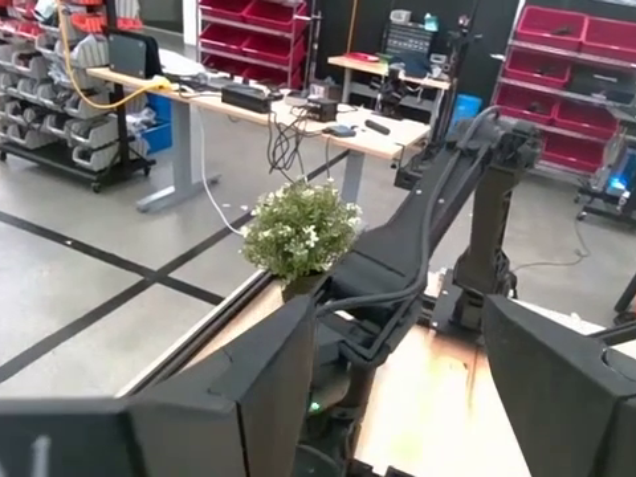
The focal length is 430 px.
How much further away from here is the spot at (12,225) than the spot at (251,362)?
=> 2.41 meters
Looking at this photo, what's the depth of the spot at (119,98)?
=> 2.76 meters
Is the separation between the spot at (622,164) and the camera under 5 meters?
=> Yes
The spot at (19,92) — depth?
=> 2.74 meters
Need depth of the spot at (36,172) from the camera.
=> 3.06 meters
